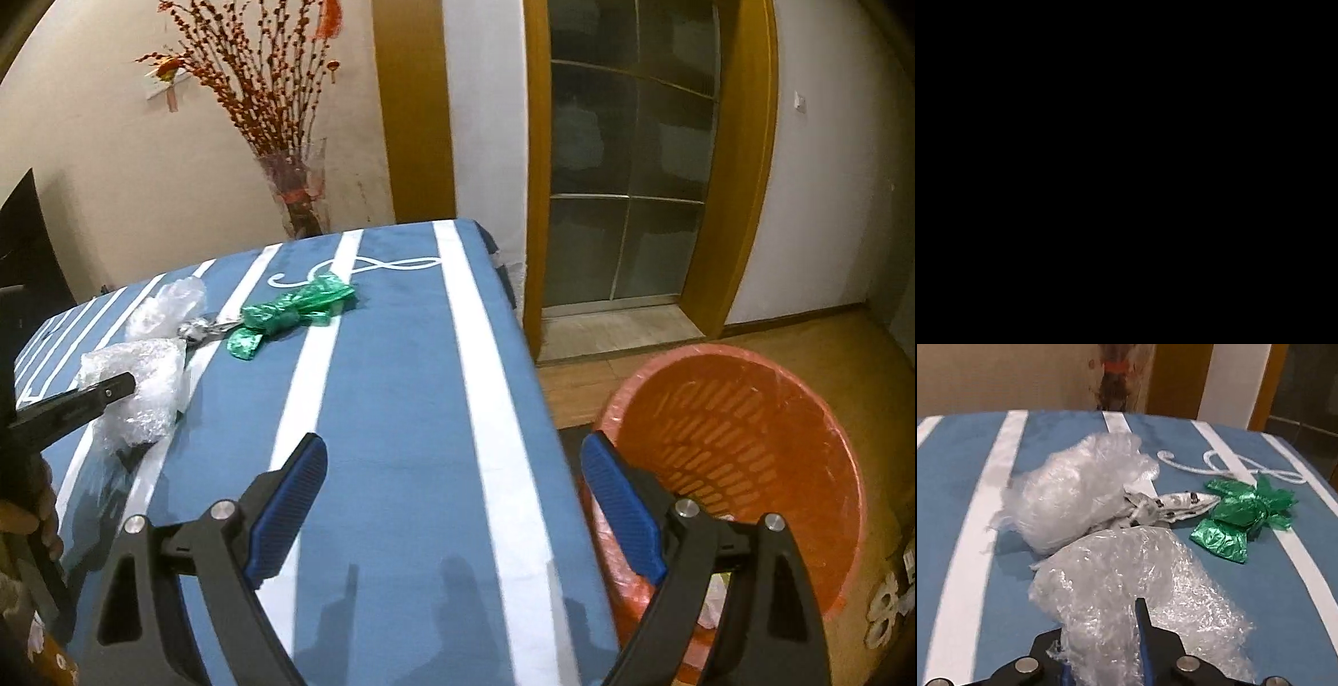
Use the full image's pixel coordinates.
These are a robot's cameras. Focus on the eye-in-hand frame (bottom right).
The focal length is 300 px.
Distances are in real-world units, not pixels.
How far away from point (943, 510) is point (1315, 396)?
5.149ft

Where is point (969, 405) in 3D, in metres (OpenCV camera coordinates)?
(-0.448, -0.323, 0.724)

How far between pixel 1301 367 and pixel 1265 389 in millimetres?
523

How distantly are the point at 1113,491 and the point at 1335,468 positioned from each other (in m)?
1.848

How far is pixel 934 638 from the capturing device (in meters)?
0.128

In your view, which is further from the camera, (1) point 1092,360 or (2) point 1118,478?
(1) point 1092,360

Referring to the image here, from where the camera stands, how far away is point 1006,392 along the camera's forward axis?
72.8 centimetres

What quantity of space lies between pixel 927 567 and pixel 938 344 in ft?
2.474

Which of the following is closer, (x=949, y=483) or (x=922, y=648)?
(x=922, y=648)

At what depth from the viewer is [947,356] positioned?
61.3 cm

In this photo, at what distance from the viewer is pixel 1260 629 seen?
0.168 m

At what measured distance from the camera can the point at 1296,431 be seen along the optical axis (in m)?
1.295

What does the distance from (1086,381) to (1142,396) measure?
0.537 ft

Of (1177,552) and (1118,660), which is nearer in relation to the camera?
(1118,660)

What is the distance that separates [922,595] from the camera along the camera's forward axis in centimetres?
14.7

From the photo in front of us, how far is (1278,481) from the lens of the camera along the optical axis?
13.02 inches

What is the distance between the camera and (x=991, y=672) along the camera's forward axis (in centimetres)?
12.3

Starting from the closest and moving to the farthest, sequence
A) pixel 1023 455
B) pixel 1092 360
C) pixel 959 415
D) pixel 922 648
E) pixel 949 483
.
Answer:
pixel 922 648
pixel 949 483
pixel 1023 455
pixel 959 415
pixel 1092 360

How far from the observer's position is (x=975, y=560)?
0.176m

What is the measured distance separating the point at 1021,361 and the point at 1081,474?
2.274ft

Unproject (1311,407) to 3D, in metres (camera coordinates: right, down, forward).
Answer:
(0.929, -0.552, 1.207)

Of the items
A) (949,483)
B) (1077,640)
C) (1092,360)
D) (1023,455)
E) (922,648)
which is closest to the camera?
(1077,640)

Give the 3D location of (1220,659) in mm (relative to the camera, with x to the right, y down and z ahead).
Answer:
(43, 65, 119)
